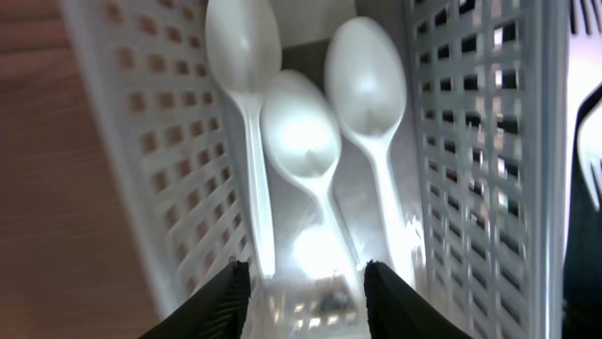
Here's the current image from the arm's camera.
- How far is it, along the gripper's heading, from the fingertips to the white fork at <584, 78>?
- 9.0 centimetres
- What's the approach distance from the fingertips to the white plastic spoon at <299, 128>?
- 7.3 centimetres
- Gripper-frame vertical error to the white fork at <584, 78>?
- 4.6 centimetres up
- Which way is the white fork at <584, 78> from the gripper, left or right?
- right
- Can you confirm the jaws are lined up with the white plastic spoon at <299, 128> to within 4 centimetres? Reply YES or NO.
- YES
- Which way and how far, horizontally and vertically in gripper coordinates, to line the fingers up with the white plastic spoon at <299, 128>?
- 0.1 centimetres left and 2.5 centimetres up
